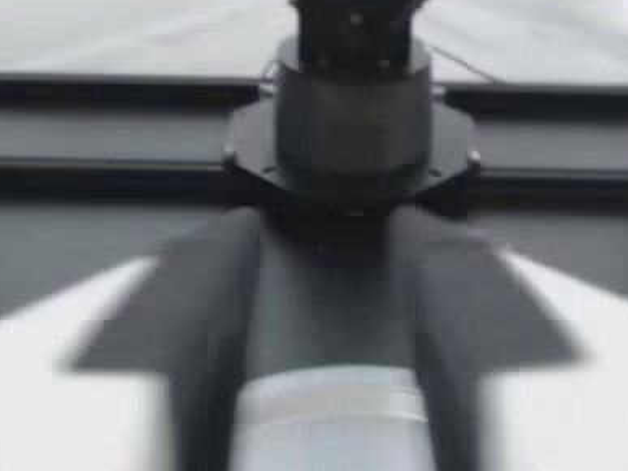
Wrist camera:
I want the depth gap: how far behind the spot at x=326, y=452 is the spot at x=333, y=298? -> About 12.8 cm.
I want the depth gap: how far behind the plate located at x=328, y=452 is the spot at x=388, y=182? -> About 21.4 cm.
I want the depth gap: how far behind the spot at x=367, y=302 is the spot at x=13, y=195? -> About 11.8 cm.
